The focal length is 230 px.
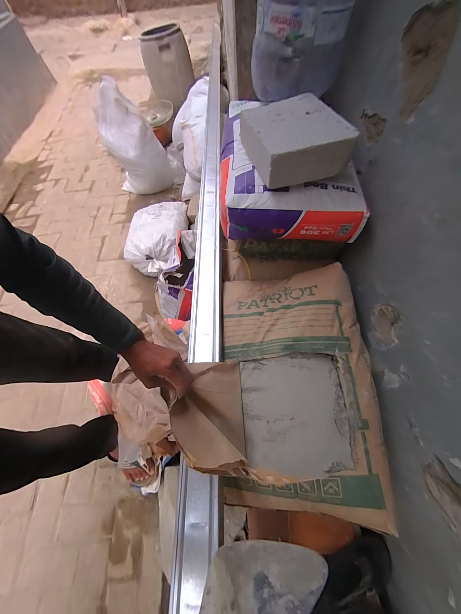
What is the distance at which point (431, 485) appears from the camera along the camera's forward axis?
46.1 centimetres

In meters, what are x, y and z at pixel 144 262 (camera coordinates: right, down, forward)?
(-0.462, -0.239, 1.232)

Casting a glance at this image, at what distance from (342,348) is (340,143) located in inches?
16.30

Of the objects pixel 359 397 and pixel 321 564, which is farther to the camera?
pixel 359 397

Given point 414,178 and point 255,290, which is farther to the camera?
point 255,290

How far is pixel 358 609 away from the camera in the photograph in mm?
565

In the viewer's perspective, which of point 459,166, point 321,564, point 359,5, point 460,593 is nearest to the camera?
point 321,564

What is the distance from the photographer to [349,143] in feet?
1.493

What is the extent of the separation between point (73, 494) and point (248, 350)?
36.03 inches

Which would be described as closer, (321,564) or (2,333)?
(321,564)

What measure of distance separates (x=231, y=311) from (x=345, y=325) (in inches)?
10.92

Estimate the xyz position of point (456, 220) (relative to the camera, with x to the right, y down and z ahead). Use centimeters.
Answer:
(37.7, -14.4, 38.1)

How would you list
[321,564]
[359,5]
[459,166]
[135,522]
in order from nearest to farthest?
[321,564] < [459,166] < [359,5] < [135,522]

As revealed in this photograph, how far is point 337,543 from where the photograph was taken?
24.40 inches

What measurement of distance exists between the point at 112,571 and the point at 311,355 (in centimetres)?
95.0

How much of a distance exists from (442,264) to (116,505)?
1.186 metres

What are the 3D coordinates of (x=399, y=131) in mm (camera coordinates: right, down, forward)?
(340, -353, 459)

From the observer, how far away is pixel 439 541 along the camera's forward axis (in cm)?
44.4

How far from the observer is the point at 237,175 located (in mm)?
574

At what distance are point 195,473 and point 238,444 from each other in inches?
3.72

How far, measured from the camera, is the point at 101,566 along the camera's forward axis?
736mm

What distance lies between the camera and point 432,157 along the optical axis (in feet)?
1.311

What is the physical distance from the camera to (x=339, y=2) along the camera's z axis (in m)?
0.485
